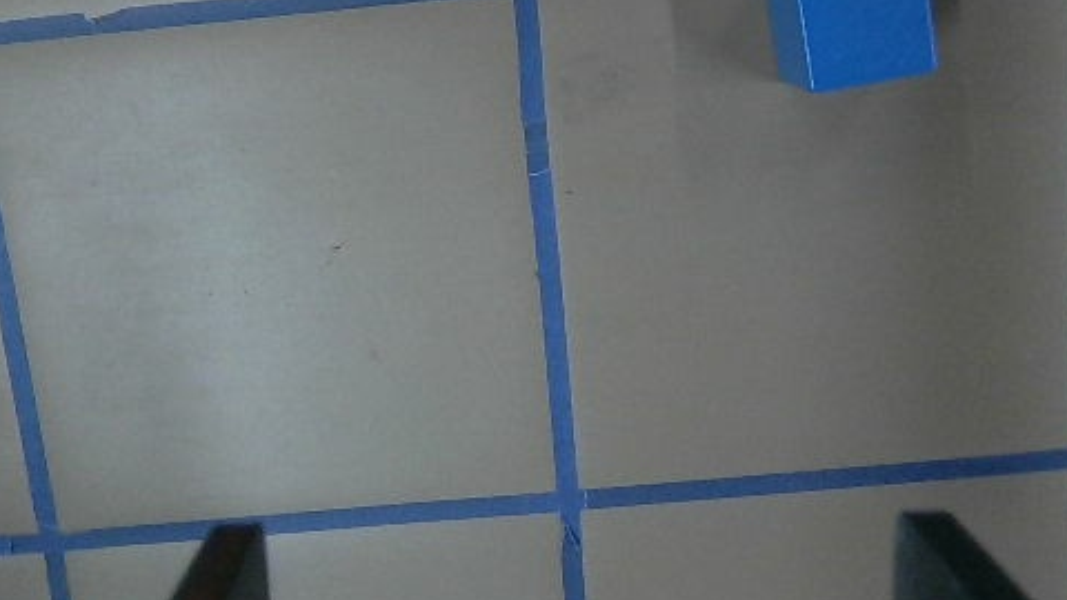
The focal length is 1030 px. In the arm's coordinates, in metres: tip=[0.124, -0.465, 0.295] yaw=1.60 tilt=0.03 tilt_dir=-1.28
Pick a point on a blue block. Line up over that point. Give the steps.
Blue block: at (852, 18)
Going straight down, the gripper lands at: (548, 231)
Offset right in the image ~ 0.115 m
Offset up in the image ~ 0.090 m
Image right, in the arm's axes = (cos(yaw), sin(yaw)) = (cos(1.60), sin(1.60)) = (-0.029, 1.000)
Image up, in the arm's axes = (-sin(yaw), cos(yaw)) = (-1.000, -0.029)
Move = offset right * image right + offset up * image up = 0.115 * (-0.029, 1.000) + 0.090 * (-1.000, -0.029) = (-0.093, 0.112) m
Goal = tip + move = (0.124, -0.465) + (-0.093, 0.112) = (0.031, -0.353) m
Distance to move = sqrt((-0.093)**2 + 0.112**2) = 0.146 m
Lined up already (within 0.02 m)? 0.146 >= 0.02, so no
